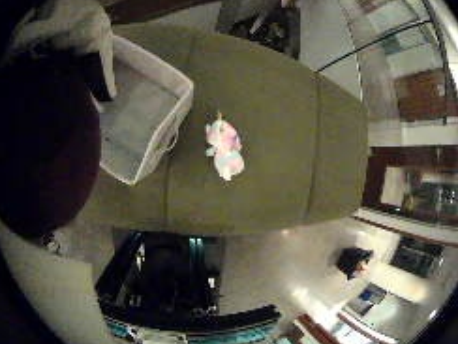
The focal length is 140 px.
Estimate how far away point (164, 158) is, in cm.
38.7
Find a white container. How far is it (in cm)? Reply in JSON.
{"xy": [141, 121], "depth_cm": 35.1}
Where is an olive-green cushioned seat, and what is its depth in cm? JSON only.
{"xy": [299, 126], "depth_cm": 53.3}
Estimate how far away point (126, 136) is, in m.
0.338
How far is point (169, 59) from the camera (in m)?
0.379
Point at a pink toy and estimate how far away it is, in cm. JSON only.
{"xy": [222, 138], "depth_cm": 34.0}
